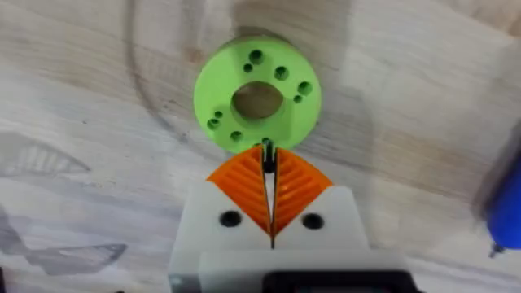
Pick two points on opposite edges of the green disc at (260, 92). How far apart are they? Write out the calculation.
Real size ~ 8.7 cm
Endpoints: (193, 98), (321, 88)
Size in pixels = sqrt((321 - 193)**2 + (98 - 88)**2) = 128 px
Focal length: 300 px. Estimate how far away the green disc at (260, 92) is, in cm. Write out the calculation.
Depth = focal length * real size / size in pixels = 300 * 8.7 / 128 = 20.4 cm
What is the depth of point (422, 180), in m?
0.27
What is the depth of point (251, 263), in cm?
11.1
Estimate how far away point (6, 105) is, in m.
0.22
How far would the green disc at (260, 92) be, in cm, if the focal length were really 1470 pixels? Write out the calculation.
Depth = focal length * real size / size in pixels = 1470 * 8.7 / 128 = 99.9 cm
